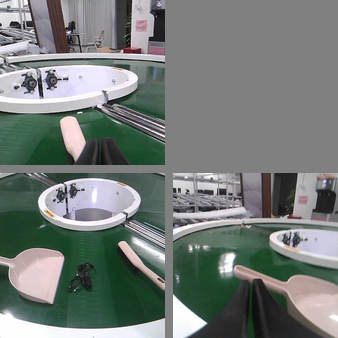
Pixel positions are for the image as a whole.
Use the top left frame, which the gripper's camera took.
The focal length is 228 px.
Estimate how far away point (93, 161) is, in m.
0.092
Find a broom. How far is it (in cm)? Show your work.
Pixel: (71, 130)
Edge pixels: (63, 141), (82, 134)
Size in the image = √((82 − 63)² + (141 − 134)²) = 20 px
True size ≈ 3.8 cm
Distance = focal length × true size / size in the image = 228 × 3.8 / 20 = 43.3 cm
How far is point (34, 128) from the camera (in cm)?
59.1
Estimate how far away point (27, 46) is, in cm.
198.0
